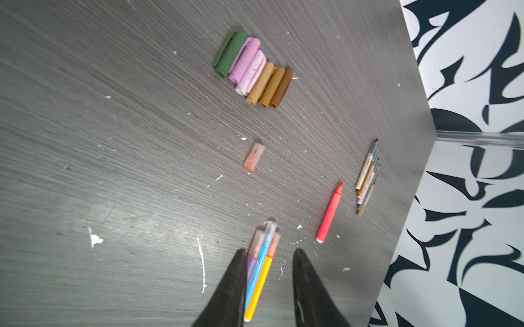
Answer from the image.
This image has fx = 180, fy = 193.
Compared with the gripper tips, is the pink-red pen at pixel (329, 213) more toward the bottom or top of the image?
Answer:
The pink-red pen at pixel (329, 213) is nearer the top of the image than the gripper tips.
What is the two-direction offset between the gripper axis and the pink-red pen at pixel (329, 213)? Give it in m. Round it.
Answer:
Go 0.13 m right and 0.17 m down.
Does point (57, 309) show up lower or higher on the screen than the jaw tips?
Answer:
Point (57, 309) is lower in the image.
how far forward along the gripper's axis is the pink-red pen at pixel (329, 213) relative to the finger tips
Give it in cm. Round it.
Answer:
22 cm ahead.
